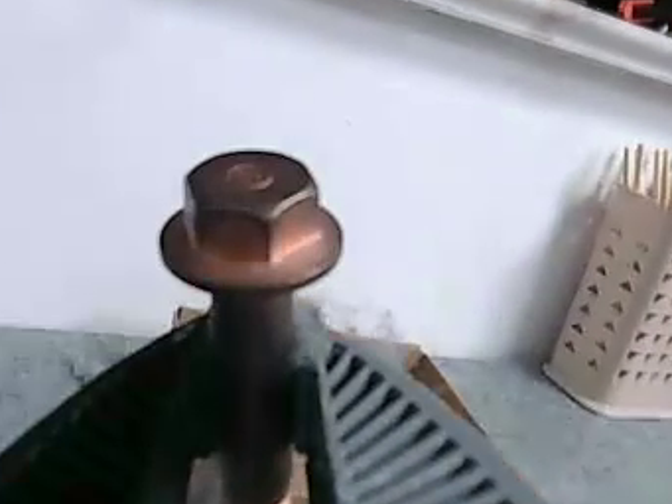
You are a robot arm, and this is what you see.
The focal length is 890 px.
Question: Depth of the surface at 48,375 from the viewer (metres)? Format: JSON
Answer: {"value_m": 0.465}

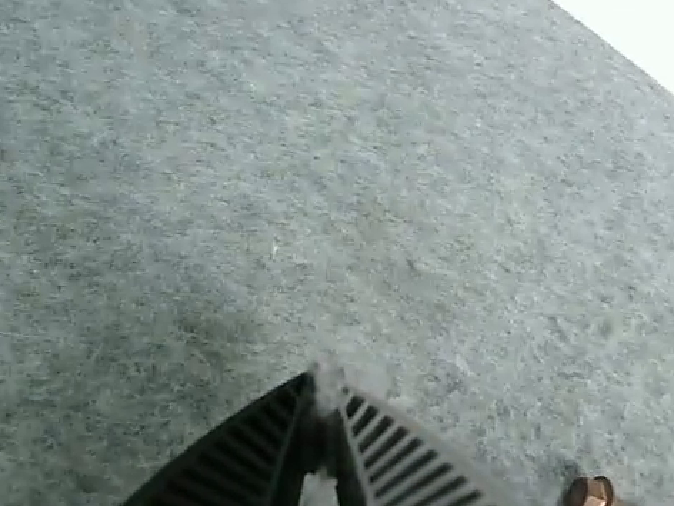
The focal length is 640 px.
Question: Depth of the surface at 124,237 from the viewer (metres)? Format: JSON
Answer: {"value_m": 0.245}

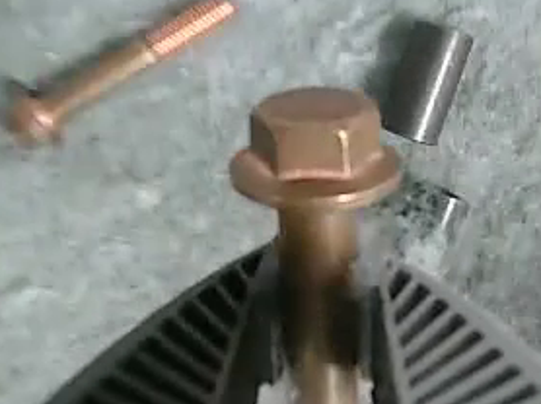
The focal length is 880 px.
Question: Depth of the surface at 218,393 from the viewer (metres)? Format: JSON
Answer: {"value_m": 0.101}

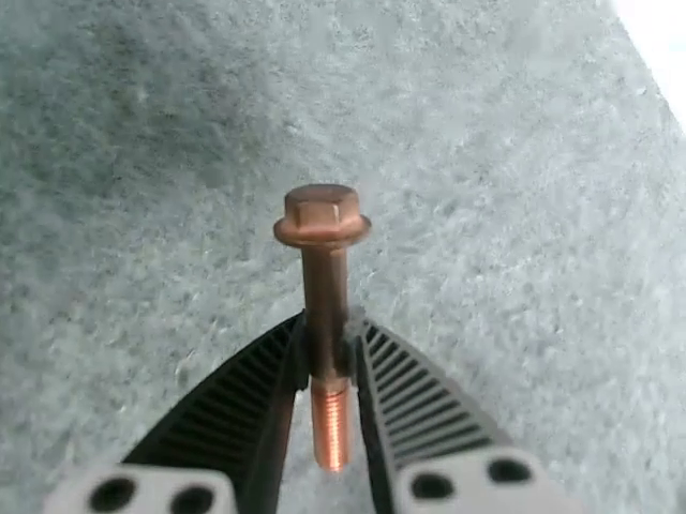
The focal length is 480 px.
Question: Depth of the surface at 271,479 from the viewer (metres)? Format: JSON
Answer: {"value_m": 0.093}

